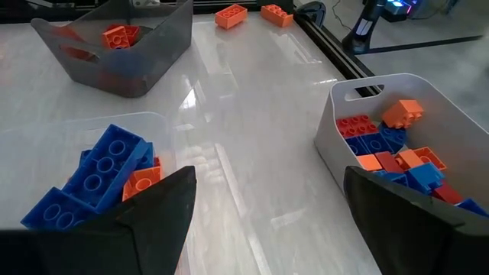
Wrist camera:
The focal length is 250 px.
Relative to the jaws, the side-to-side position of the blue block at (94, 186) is 130mm to the left.
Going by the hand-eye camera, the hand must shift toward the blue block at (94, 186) down.
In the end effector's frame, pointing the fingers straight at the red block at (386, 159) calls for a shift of 149mm to the right and 65mm down.
